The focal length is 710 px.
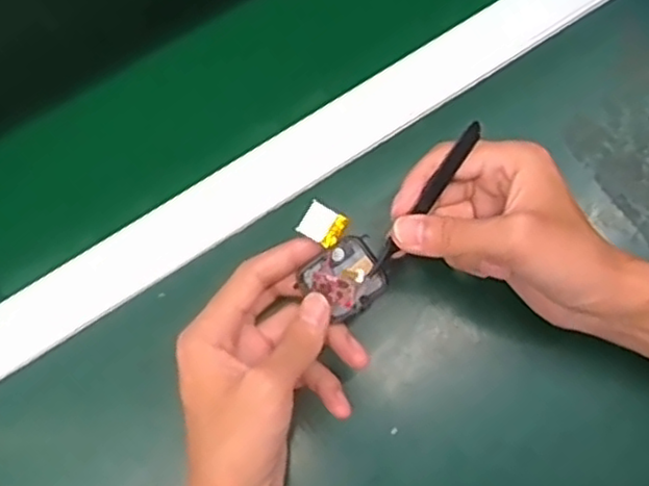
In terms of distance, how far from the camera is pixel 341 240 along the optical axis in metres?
0.38

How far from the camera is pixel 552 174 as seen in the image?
38.5cm

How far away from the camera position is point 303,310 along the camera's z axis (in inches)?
14.93

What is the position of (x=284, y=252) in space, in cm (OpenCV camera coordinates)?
(-2.1, 0.5, 38.0)

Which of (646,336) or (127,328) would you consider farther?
(127,328)

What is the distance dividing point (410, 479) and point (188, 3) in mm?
1051

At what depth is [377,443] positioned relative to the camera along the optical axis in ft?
1.39

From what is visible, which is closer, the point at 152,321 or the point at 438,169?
the point at 438,169

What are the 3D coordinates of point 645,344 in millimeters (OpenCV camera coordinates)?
(179, 57, 394)

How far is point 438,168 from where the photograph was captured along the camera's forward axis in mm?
387

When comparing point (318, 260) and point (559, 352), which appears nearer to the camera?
point (318, 260)

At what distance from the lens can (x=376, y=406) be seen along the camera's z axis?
1.405 feet

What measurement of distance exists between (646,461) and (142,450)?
0.30 meters

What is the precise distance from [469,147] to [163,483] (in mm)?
261

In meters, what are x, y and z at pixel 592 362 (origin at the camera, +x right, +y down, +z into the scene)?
(0.163, 0.073, 0.430)

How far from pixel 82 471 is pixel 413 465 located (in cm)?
19.2

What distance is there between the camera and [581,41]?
1.557ft

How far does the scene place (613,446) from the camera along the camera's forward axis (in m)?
0.42

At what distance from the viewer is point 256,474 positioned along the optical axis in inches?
13.29

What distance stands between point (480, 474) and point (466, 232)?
0.500ft

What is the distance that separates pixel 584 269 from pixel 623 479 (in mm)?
146
